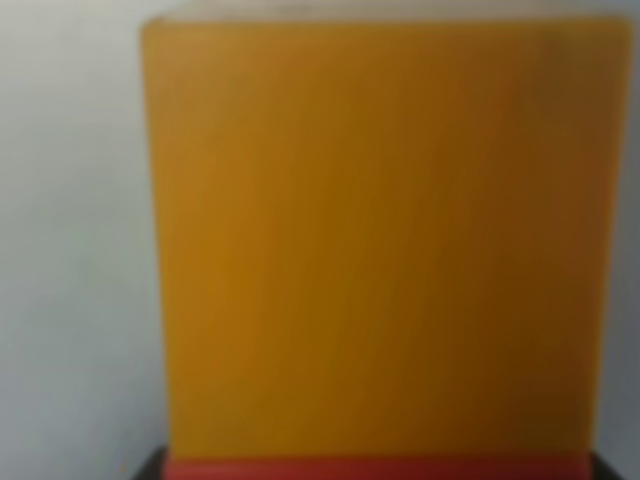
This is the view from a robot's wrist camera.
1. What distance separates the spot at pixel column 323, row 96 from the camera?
0.085 metres.
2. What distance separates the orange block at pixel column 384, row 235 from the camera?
0.089 metres.
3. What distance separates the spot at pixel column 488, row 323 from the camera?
0.092 metres.
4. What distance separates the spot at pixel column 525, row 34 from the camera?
0.083 metres.
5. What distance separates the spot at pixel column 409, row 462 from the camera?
0.097 metres.
